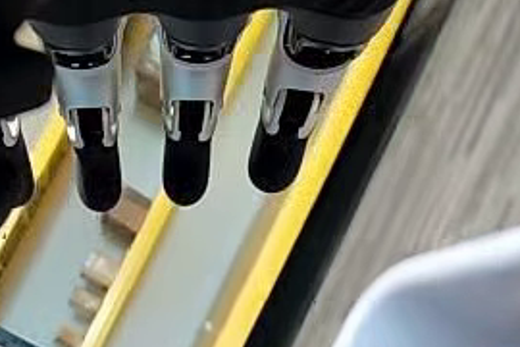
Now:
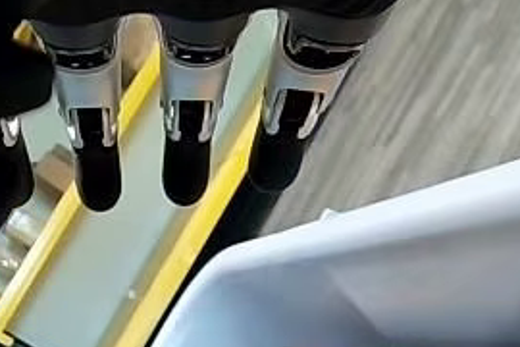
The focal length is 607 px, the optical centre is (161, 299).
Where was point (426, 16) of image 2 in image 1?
[492, 20]
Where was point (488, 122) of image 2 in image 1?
out of view
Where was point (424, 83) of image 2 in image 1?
[501, 87]
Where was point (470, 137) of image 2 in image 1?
out of view
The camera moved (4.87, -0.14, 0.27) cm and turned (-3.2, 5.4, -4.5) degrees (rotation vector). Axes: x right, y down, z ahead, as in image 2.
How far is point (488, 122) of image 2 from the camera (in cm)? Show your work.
Match in image 1: out of view, so can't triangulate
Depth by eye ≈ 84.7 cm
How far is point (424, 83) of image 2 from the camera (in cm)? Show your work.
Match in image 1: (501, 87)
Lens distortion: small
Without the rotation = (501, 87) rotated by (3.2, -5.4, 4.5) degrees = (451, 84)
Shift in x = 451 - 424 = 27 px
Pixels from centre = 451 - 161 = 290 px
Depth = (focal length × move right - pixels from centre × move ahead) / shift = (607 × 4.87 - 290 × 0.27) / 27 = (2956.09 - 78.3) / 27 = 2877.79 / 27 = 106.6 cm
